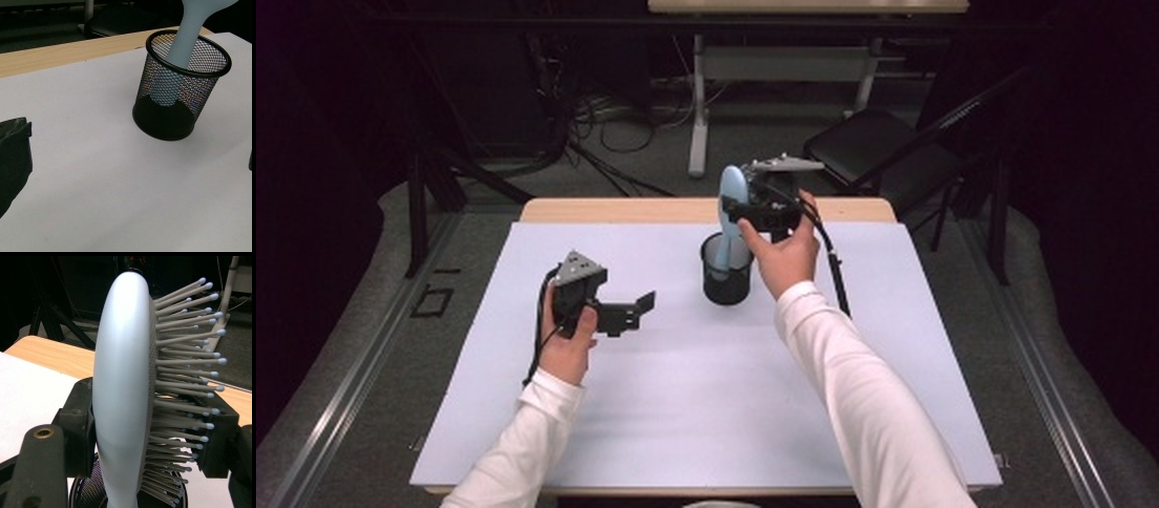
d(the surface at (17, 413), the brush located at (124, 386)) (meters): 0.35
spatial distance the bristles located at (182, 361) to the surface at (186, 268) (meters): 1.62
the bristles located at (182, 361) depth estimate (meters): 0.09
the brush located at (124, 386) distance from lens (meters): 0.07
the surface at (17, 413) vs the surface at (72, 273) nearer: surface at (17, 413)
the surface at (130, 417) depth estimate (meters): 0.07
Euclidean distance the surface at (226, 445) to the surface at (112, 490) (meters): 0.04
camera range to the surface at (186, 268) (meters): 1.48
